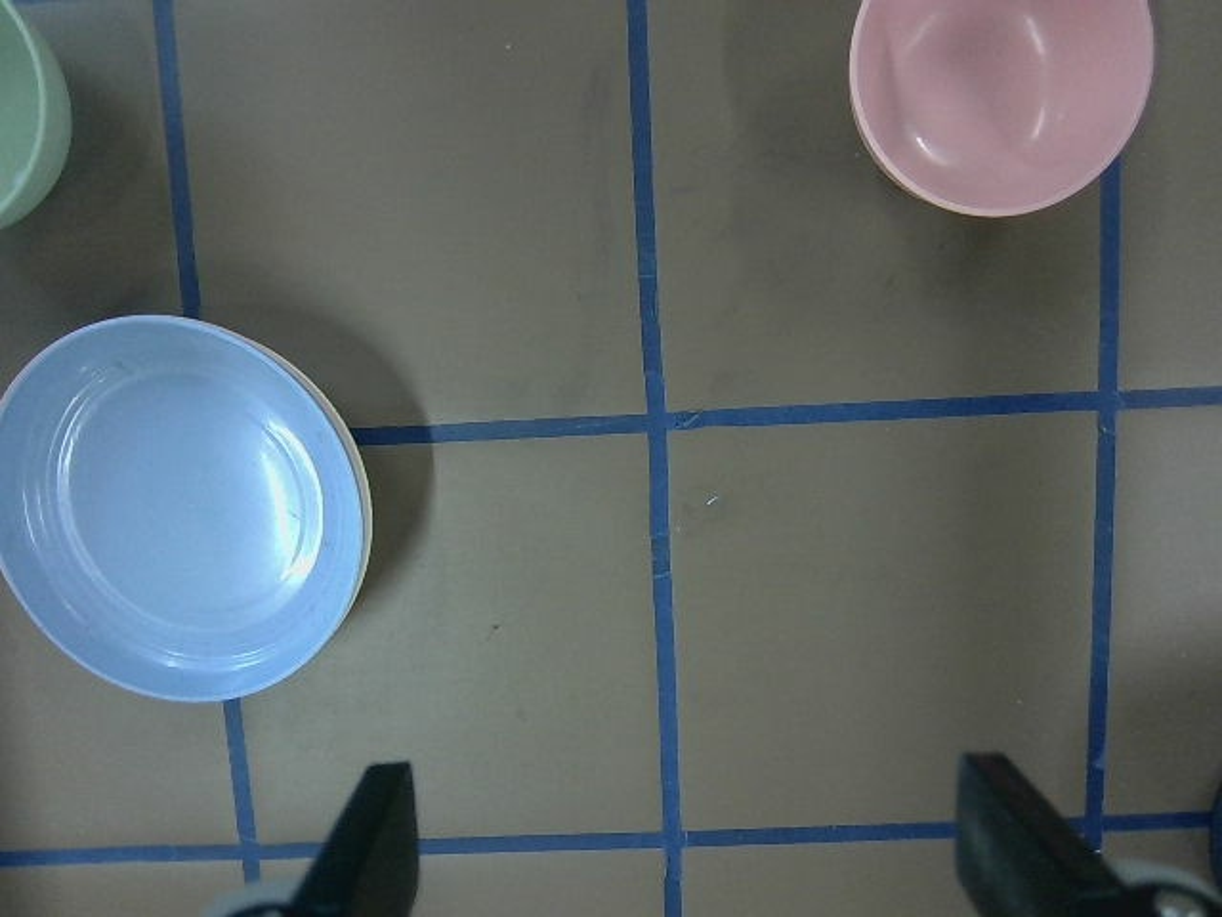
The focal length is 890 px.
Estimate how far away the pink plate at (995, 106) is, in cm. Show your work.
Actual size ≈ 12.9 cm
Edges: (854, 107), (1142, 107)
Size in the image = 1142 - 854 = 288 px
Distance from the camera = focal length × actual size / size in the image = 890 × 12.9 / 288 = 39.9 cm
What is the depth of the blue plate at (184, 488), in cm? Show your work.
Actual size ≈ 20.3 cm
Edges: (185, 319), (185, 700)
Size in the image = 700 - 319 = 381 px
Distance from the camera = focal length × actual size / size in the image = 890 × 20.3 / 381 = 47.4 cm
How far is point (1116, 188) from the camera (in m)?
0.45
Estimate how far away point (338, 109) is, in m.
0.46
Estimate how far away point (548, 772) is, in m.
0.51
